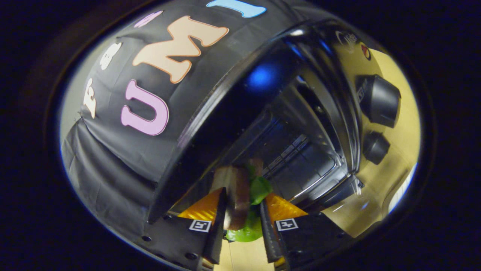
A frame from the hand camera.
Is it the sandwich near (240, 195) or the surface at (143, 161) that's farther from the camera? The surface at (143, 161).
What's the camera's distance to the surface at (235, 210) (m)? About 0.094 metres.
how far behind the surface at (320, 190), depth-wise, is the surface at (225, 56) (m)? Approximately 0.268 metres.
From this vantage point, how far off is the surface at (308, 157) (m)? That's 0.159 metres.
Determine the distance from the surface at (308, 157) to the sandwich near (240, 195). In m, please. 0.116 metres or so.
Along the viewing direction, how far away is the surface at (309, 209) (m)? Approximately 0.117 metres.
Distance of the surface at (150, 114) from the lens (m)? About 0.471 metres.
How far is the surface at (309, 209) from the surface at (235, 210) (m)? Roughly 0.098 metres.
